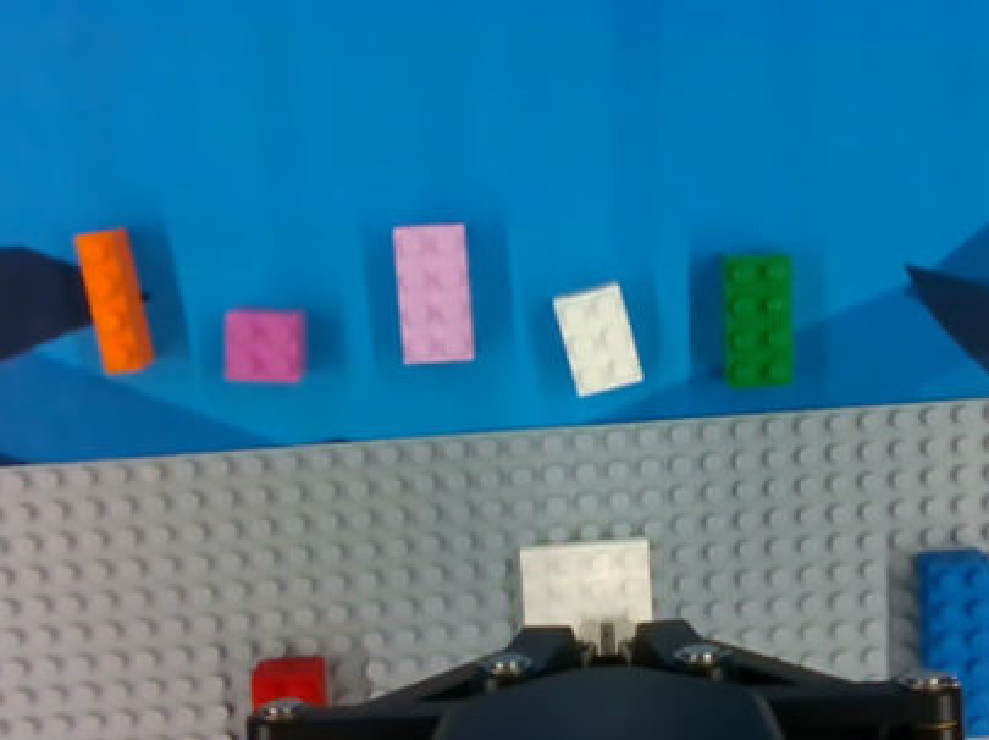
* **the white block near (x=592, y=311) grip opening:** 1.6 cm
* **the small green plastic Lego brick near (x=760, y=345) grip opening:** 1.5 cm
* **max dimension of the white block near (x=592, y=311):** 2.4 cm
* **the small green plastic Lego brick near (x=760, y=345) z distance from camera:** 26.3 cm
* **longest side of the small green plastic Lego brick near (x=760, y=345):** 3.1 cm
